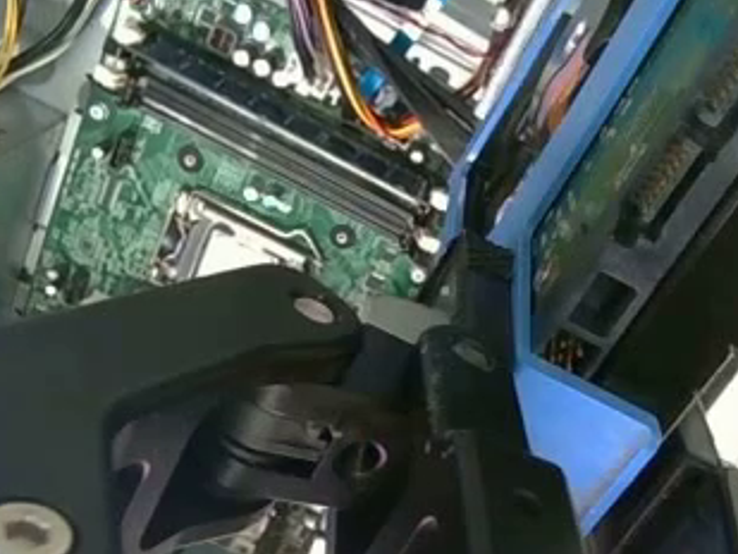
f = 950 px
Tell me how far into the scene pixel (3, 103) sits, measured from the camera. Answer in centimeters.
45.0 cm
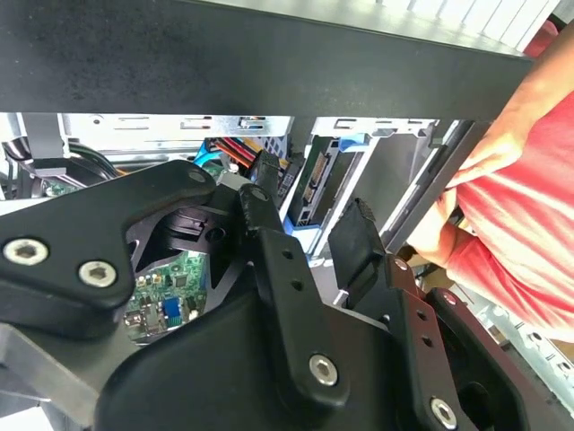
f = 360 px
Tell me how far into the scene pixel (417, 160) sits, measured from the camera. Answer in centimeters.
24.2 cm
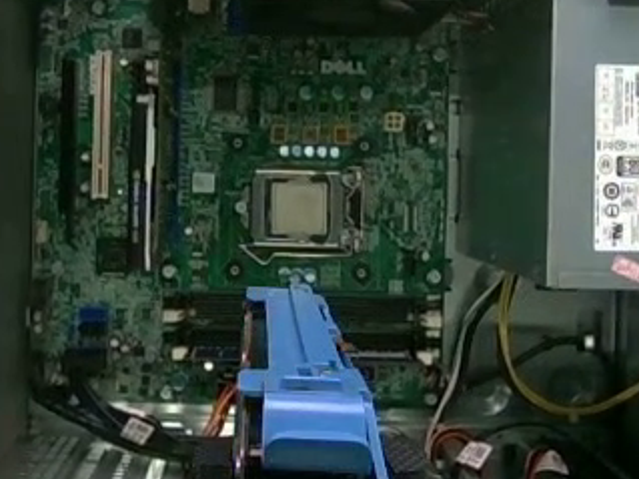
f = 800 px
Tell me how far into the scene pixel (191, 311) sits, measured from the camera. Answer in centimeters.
47.3 cm
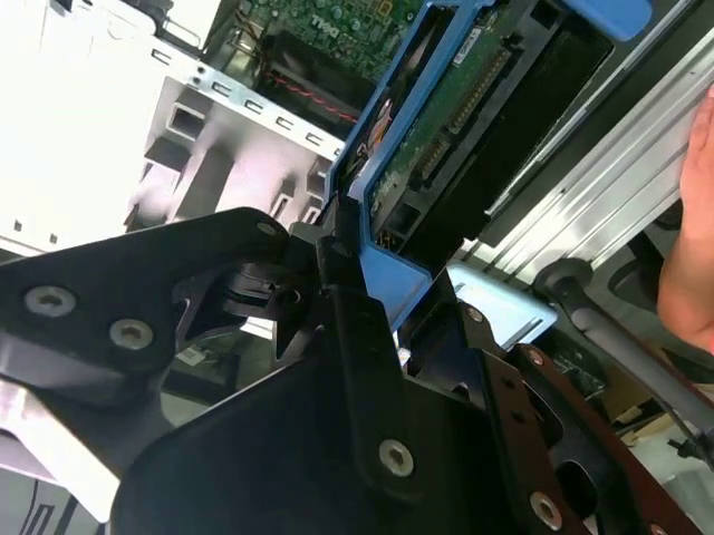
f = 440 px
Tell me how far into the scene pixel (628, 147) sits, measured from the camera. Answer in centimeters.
51.0 cm
